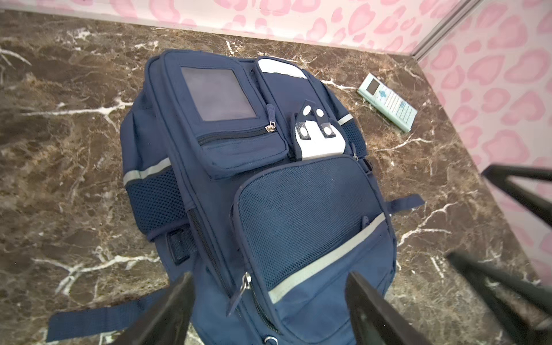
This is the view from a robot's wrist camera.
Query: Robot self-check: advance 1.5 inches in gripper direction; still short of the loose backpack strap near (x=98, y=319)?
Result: yes
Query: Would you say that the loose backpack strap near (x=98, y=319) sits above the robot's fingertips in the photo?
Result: no
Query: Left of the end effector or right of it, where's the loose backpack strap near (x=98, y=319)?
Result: left
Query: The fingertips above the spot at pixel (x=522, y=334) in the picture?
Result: yes
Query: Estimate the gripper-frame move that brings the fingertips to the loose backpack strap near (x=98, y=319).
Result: left by 7.8 inches, down by 6.1 inches, forward by 2.5 inches
